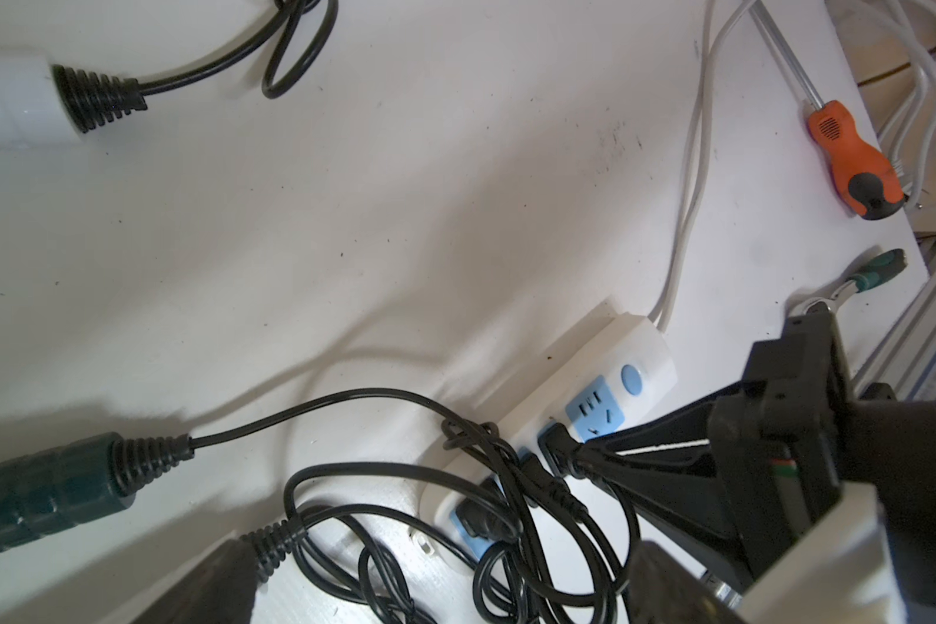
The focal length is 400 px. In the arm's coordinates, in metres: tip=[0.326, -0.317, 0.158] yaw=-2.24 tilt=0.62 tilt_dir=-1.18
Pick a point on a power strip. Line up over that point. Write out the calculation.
Power strip: at (617, 377)
Where the gripper would land: (359, 447)
Offset right in the picture ≈ 0.155 m
Offset up in the picture ≈ 0.037 m
Picture right, in the arm's axes = (cos(yaw), sin(yaw)) = (cos(-2.24), sin(-2.24)) = (-0.620, -0.784)
Picture up, in the arm's axes = (-sin(yaw), cos(yaw)) = (0.784, -0.620)
Move = offset right * picture right + offset up * picture up = 0.155 * (-0.620, -0.784) + 0.037 * (0.784, -0.620) = (-0.067, -0.144) m
New position = tip + move = (0.326, -0.317) + (-0.067, -0.144) = (0.259, -0.461) m
Length of the move = sqrt((-0.067)^2 + (-0.144)^2) = 0.159 m
Lined up before the move (within 0.02 m)? 0.159 >= 0.02, so no
